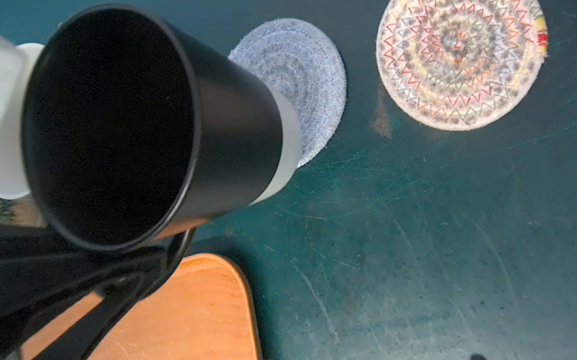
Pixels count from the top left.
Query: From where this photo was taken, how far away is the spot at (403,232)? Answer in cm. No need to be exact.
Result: The spot at (403,232) sits about 24 cm away.
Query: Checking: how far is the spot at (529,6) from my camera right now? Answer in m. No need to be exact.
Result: Estimated at 0.22 m.
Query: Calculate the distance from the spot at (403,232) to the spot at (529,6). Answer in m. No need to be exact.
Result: 0.15 m
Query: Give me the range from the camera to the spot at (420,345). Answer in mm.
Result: 227 mm, roughly.
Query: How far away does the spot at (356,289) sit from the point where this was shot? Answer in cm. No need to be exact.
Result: About 25 cm from the camera.
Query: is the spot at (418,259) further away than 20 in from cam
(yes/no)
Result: No.
